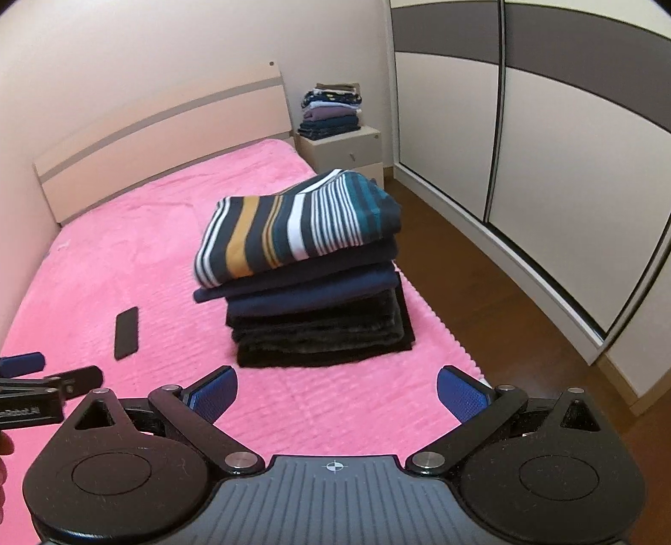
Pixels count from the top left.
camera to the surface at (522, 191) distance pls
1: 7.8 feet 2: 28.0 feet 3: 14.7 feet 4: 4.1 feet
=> 4: 4.1 feet
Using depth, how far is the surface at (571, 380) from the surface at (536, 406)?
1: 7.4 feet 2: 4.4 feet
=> 2: 4.4 feet
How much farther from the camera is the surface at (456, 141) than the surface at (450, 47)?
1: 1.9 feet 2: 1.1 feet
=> 2: 1.1 feet
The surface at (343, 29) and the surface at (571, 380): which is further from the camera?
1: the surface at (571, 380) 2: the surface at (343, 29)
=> 2: the surface at (343, 29)
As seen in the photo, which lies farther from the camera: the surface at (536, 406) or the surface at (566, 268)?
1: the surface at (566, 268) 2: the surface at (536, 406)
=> 1: the surface at (566, 268)
